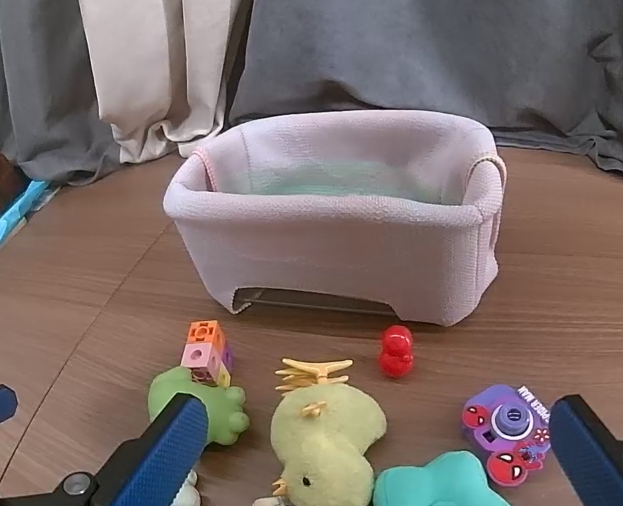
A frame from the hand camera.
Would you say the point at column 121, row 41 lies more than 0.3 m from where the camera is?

Yep

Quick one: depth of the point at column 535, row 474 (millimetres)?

183

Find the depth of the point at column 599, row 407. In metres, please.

0.202

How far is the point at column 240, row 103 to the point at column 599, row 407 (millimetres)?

582

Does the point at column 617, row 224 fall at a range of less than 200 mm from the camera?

Nope

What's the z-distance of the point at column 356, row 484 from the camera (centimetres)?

17.8

